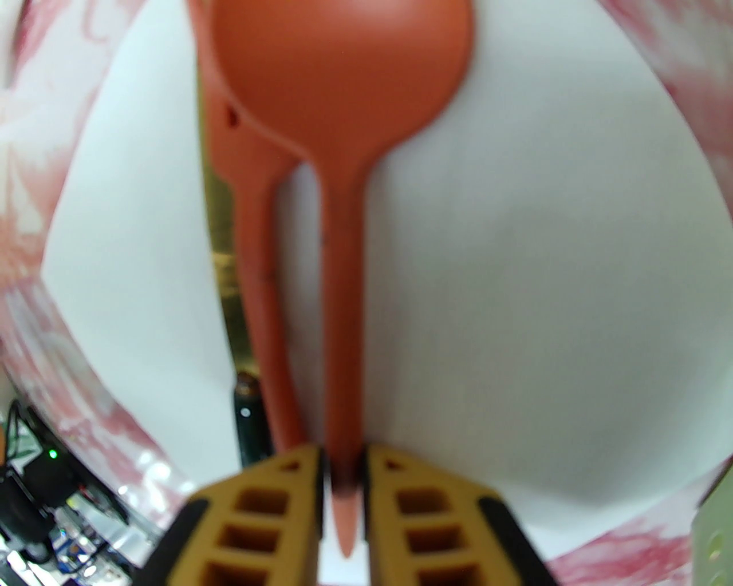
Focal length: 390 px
**Question:** Less than 100 millimeters between the lens and the round-bowled orange-red spoon at (x=338, y=63)? Yes or no?
**Answer:** yes

**Question:** what is distance of the spot at (x=270, y=241) to the camera
In mm, please.
**Answer:** 71 millimeters

**Question:** Depth estimate for the spot at (x=591, y=179), please. In mm, please.
**Answer:** 51 millimeters

**Question:** Which is nearer to us in this shot, the spot at (x=238, y=431) or the spot at (x=326, y=569)?
**Answer:** the spot at (x=238, y=431)

**Question:** I'm trying to tell which is farther from the camera, the spot at (x=350, y=357) or the spot at (x=100, y=230).
**Answer:** the spot at (x=100, y=230)

